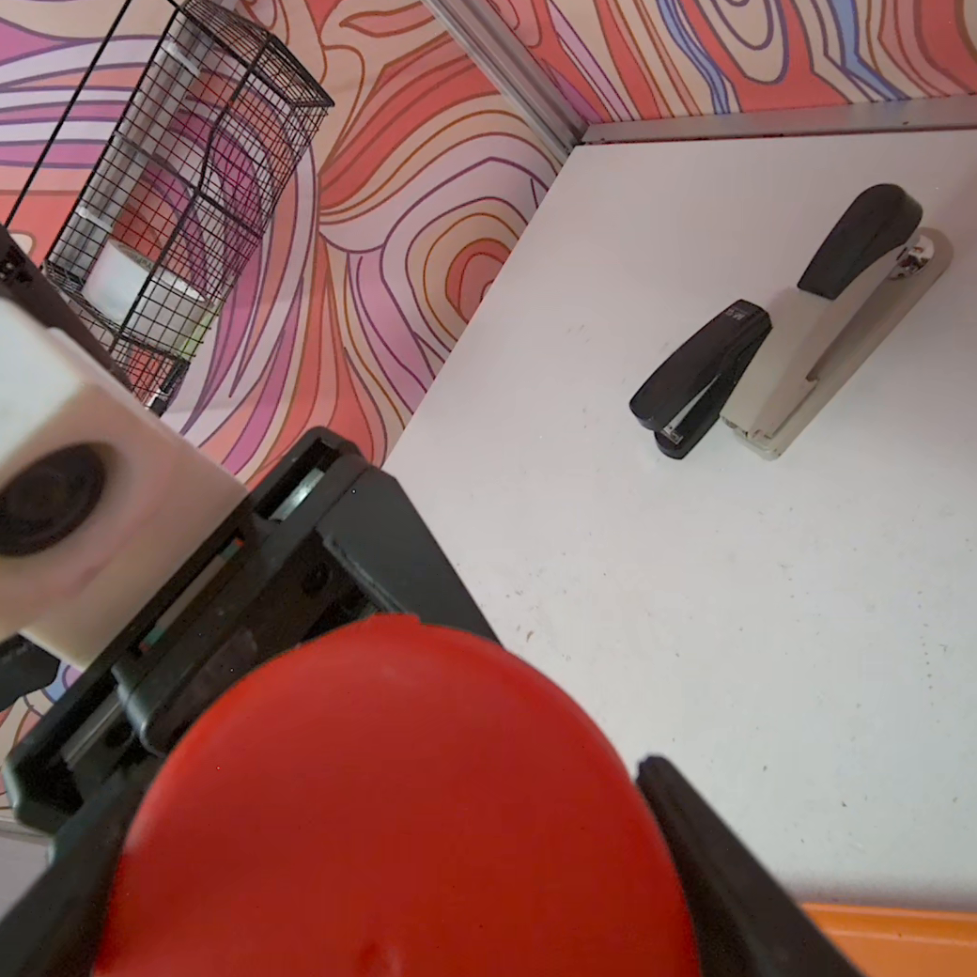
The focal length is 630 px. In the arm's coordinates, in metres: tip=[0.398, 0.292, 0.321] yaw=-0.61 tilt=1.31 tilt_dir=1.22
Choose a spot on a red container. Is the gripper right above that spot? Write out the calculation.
Red container: at (378, 820)
Spot straight below the gripper: (415, 794)
Gap right in the picture ≈ 0.011 m, ignoring height (the point only appears left of the landing spot because of the viewpoint)
Gap up in the picture ≈ -0.008 m
Picture right, in the arm's axes = (cos(yaw), sin(yaw)) = (cos(-0.61), sin(-0.61)) = (0.820, -0.573)
Picture up, in the arm's axes = (-sin(yaw), cos(yaw)) = (0.573, 0.820)
Move = gap right × picture right + gap up × picture up = 0.011 × (0.820, -0.573) + (-0.008) × (0.573, 0.820) = (0.004, -0.013) m
Goal = tip + move = (0.398, 0.292) + (0.004, -0.013) = (0.402, 0.279) m
Distance to move = √(0.004² + (-0.013)²) = 0.014 m
Lined up (within 0.02 m)? 0.014 < 0.02, so yes
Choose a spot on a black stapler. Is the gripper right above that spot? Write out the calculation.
Black stapler: at (702, 377)
Spot straight below the gripper: (415, 794)
Gap right in the picture ≈ 0.012 m
Gap up in the picture ≈ 0.279 m
Picture right, in the arm's axes = (cos(yaw), sin(yaw)) = (cos(-0.61), sin(-0.61)) = (0.820, -0.573)
Picture up, in the arm's axes = (-sin(yaw), cos(yaw)) = (0.573, 0.820)
Move = gap right × picture right + gap up × picture up = 0.012 × (0.820, -0.573) + 0.279 × (0.573, 0.820) = (0.170, 0.222) m
Goal = tip + move = (0.398, 0.292) + (0.170, 0.222) = (0.568, 0.514) m
Distance to move = √(0.170² + 0.222²) = 0.280 m
Lined up (within 0.02 m)? 0.280 ≥ 0.02, so no
